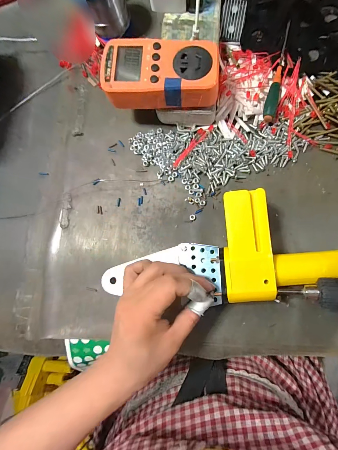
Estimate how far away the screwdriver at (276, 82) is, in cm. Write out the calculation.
Opposite edges: (288, 20), (267, 124)
True size across the line of sight ≈ 14.1 cm
Size in the image = √((288 − 267)² + (124 − 20)²) = 106 px
Focal length ≈ 220 px
Depth = focal length × true size / size in the image = 220 × 14.1 / 106 = 29.3 cm
